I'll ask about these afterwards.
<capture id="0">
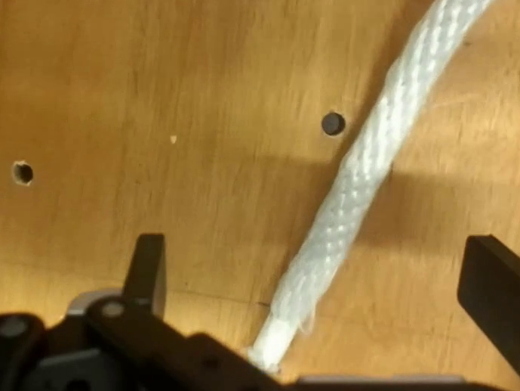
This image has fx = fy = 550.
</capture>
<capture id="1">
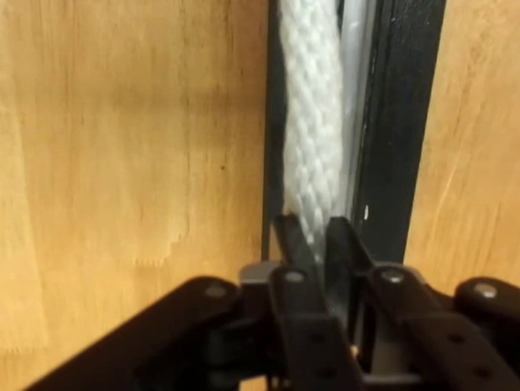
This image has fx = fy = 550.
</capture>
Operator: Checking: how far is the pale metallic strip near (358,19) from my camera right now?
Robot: 22.0 cm.
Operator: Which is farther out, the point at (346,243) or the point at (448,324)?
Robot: The point at (346,243).
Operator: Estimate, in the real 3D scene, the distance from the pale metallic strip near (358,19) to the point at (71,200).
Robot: 17.3 cm.
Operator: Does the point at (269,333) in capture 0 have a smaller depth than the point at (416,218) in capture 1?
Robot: Yes.
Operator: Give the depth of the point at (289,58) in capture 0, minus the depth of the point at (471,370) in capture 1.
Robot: 13.5 cm.
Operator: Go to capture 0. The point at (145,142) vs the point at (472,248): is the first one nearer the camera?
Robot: No.
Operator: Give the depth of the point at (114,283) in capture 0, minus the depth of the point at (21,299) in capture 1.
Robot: -6.8 cm.
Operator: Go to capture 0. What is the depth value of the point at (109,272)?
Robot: 24.7 cm.
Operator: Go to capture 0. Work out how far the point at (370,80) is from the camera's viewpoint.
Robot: 22.9 cm.
